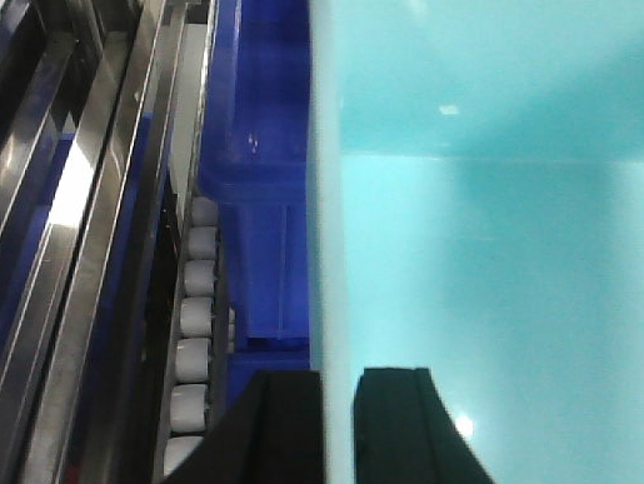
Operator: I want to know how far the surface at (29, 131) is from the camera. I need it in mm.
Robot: 581
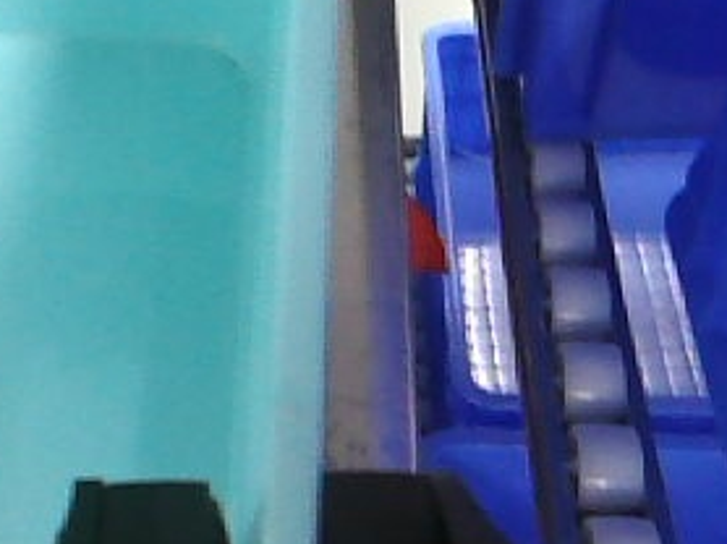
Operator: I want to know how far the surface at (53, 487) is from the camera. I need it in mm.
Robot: 210
